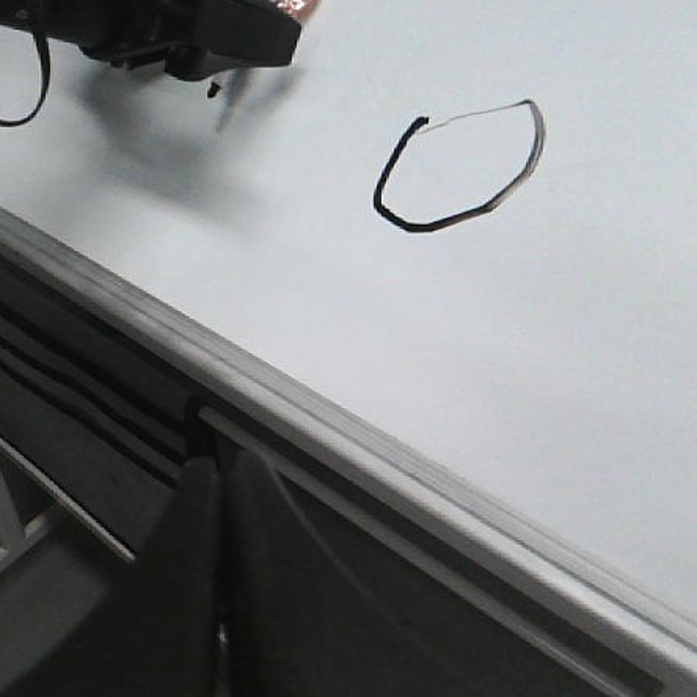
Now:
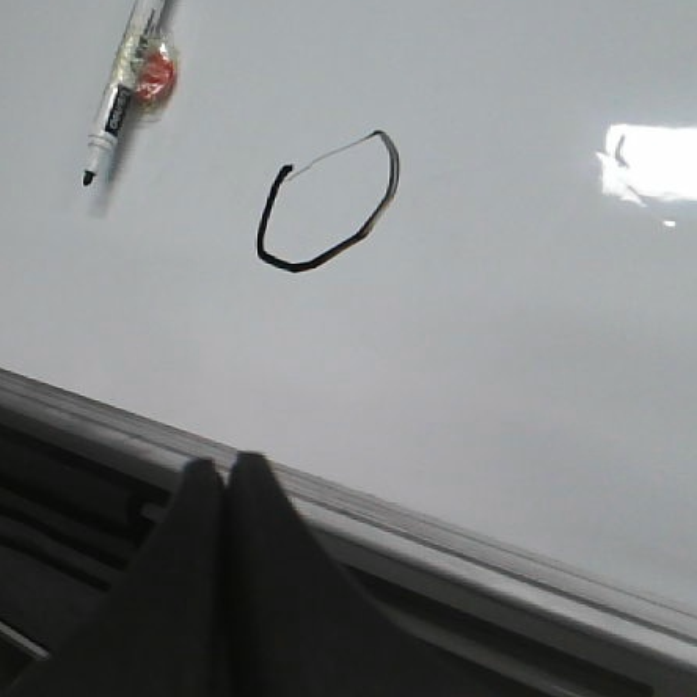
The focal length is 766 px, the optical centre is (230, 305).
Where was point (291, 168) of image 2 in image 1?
[426, 121]
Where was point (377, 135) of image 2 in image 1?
[526, 105]
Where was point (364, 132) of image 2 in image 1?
[513, 99]
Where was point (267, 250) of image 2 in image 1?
[384, 203]
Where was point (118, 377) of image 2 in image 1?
[211, 296]
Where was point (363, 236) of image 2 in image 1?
[489, 209]
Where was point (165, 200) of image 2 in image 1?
[287, 126]
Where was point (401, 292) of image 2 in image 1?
[516, 276]
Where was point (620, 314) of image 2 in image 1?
out of view
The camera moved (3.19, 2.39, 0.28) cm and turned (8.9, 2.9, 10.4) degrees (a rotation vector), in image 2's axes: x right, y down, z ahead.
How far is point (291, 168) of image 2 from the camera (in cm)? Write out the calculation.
Same point in image 1: (426, 121)
Lens distortion: small
Without the rotation = (426, 121) rotated by (-8.9, -2.9, -10.4) degrees = (356, 217)
Shift in x = 356 - 291 = 65 px
Pixels from centre = 356 - 230 = 126 px
Depth = (focal length * move right - pixels from centre * move ahead) / shift = (766 * 3.19 - 126 * 0.28) / 65 = (2443.54 - 35.28) / 65 = 2408.26 / 65 = 37.1 cm
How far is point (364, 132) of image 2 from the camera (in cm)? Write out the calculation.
Same point in image 1: (513, 99)
Lens distortion: small
Without the rotation = (513, 99) rotated by (-8.9, -2.9, -10.4) degrees = (432, 183)
Shift in x = 432 - 364 = 68 px
Pixels from centre = 432 - 230 = 202 px
Depth = (focal length * move right - pixels from centre * move ahead) / shift = (766 * 3.19 - 202 * 0.28) / 68 = (2443.54 - 56.56) / 68 = 2386.98 / 68 = 35.1 cm
